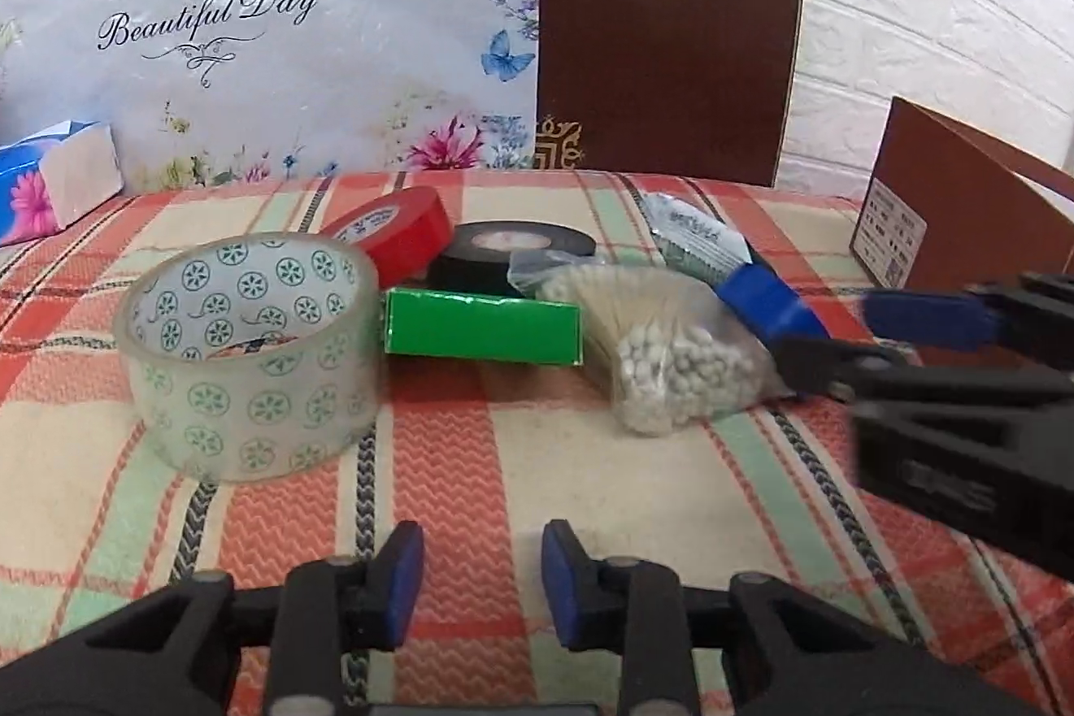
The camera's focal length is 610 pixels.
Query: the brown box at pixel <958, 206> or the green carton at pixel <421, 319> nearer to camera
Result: Looks like the green carton.
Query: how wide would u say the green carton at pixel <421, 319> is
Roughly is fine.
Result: Probably around 19 millimeters.
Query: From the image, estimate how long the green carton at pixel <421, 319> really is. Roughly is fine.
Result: Best guess, 58 millimeters.
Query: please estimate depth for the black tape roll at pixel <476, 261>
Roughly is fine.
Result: I'd say 238 millimeters.
